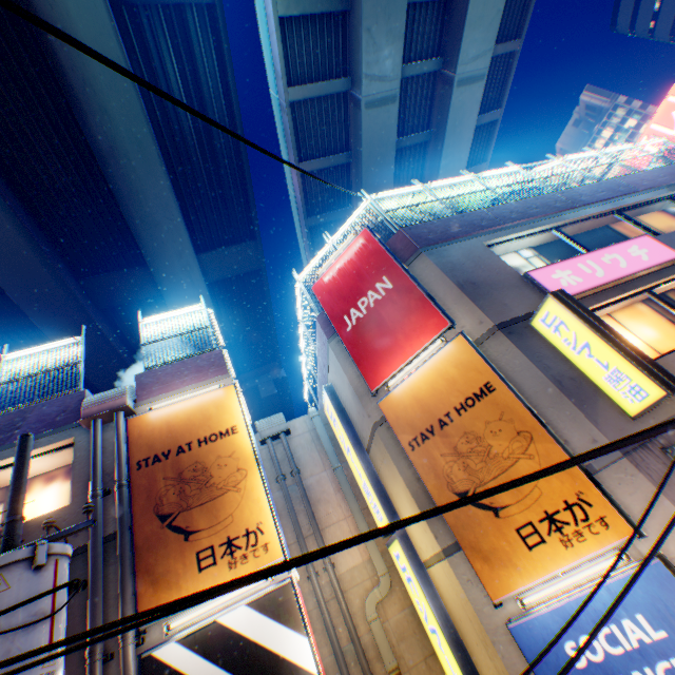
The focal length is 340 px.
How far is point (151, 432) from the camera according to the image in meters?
8.12

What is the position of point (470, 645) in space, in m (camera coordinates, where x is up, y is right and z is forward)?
(-6.35, 2.75, 6.95)

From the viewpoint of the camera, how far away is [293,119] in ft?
57.9

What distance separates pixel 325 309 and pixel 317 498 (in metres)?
6.02

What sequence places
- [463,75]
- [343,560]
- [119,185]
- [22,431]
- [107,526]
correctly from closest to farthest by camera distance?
[107,526], [22,431], [343,560], [119,185], [463,75]

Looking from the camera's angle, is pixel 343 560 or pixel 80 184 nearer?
pixel 343 560

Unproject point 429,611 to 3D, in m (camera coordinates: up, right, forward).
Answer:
(-6.33, 2.14, 7.81)

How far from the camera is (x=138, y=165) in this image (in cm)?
1570

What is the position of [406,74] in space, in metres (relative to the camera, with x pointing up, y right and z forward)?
(13.82, 3.63, 17.72)

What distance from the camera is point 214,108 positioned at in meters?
16.8

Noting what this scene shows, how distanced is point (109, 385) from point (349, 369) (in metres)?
22.7

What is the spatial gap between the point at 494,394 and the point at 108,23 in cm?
1787

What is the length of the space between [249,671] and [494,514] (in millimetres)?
4944

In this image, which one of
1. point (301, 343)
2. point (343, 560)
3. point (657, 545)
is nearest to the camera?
point (657, 545)

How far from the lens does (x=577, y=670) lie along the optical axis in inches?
201

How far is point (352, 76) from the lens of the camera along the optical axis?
1655cm

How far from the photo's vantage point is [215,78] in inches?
633

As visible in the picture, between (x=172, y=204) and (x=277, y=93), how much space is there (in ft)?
25.6

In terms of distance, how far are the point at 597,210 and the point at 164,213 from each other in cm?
1885

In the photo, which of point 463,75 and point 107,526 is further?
point 463,75

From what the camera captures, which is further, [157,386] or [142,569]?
[157,386]

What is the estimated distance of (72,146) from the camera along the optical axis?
15.4m

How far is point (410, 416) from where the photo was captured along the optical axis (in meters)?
7.82
